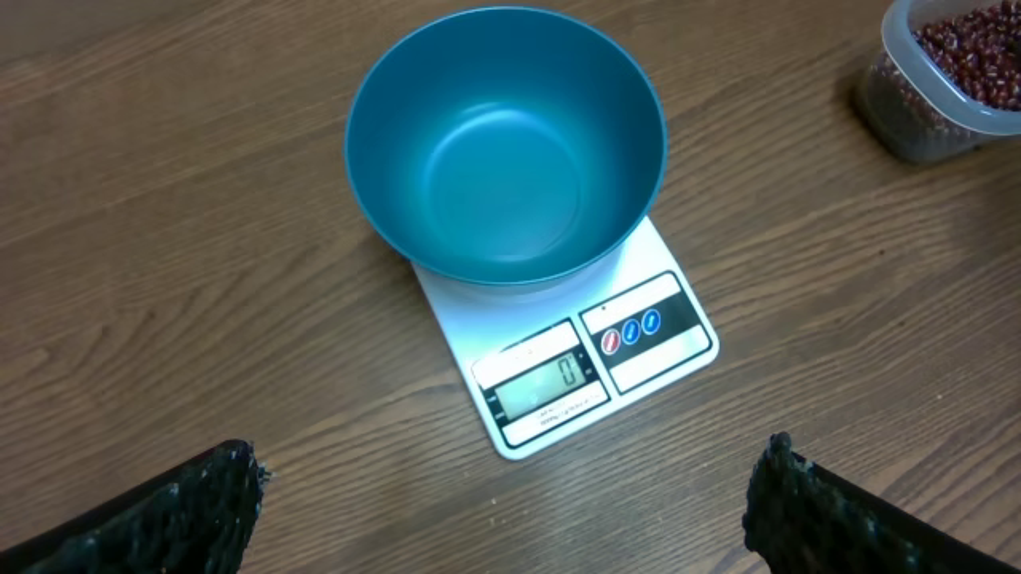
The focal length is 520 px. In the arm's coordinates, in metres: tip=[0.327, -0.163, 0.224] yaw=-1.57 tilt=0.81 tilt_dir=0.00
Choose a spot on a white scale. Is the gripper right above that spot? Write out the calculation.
White scale: at (583, 370)
Going straight down, the gripper lands at: (508, 477)
Error right in the image ≈ 0.044 m
Error up in the image ≈ 0.061 m
Image right, in the arm's axes = (cos(yaw), sin(yaw)) = (cos(-1.57), sin(-1.57)) = (0.001, -1.000)
Image up, in the arm's axes = (-sin(yaw), cos(yaw)) = (1.000, 0.001)
Move = error right × image right + error up × image up = 0.044 × (0.001, -1.000) + 0.061 × (1.000, 0.001) = (0.061, -0.044) m
New position = tip + move = (0.327, -0.163) + (0.061, -0.044) = (0.388, -0.207) m
Distance to move = √(0.061² + (-0.044)²) = 0.075 m
Lined up (within 0.02 m)? 0.075 ≥ 0.02, so no
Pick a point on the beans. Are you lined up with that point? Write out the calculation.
Beans: at (977, 55)
Going straight down, the gripper lands at: (508, 477)
Error right in the image ≈ 0.306 m
Error up in the image ≈ 0.264 m
Image right, in the arm's axes = (cos(yaw), sin(yaw)) = (cos(-1.57), sin(-1.57)) = (0.001, -1.000)
Image up, in the arm's axes = (-sin(yaw), cos(yaw)) = (1.000, 0.001)
Move = error right × image right + error up × image up = 0.306 × (0.001, -1.000) + 0.264 × (1.000, 0.001) = (0.264, -0.306) m
New position = tip + move = (0.327, -0.163) + (0.264, -0.306) = (0.591, -0.469) m
Distance to move = √(0.264² + (-0.306)²) = 0.404 m
Lined up (within 0.02 m)? 0.404 ≥ 0.02, so no
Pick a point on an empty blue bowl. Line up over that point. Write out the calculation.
Empty blue bowl: at (503, 145)
Going straight down, the gripper lands at: (508, 477)
Error right in the image ≈ -0.006 m
Error up in the image ≈ 0.203 m
Image right, in the arm's axes = (cos(yaw), sin(yaw)) = (cos(-1.57), sin(-1.57)) = (0.001, -1.000)
Image up, in the arm's axes = (-sin(yaw), cos(yaw)) = (1.000, 0.001)
Move = error right × image right + error up × image up = -0.006 × (0.001, -1.000) + 0.203 × (1.000, 0.001) = (0.203, 0.006) m
New position = tip + move = (0.327, -0.163) + (0.203, 0.006) = (0.530, -0.157) m
Distance to move = √(0.203² + 0.006²) = 0.203 m
Lined up to begin with (within 0.02 m)? 0.203 ≥ 0.02, so no
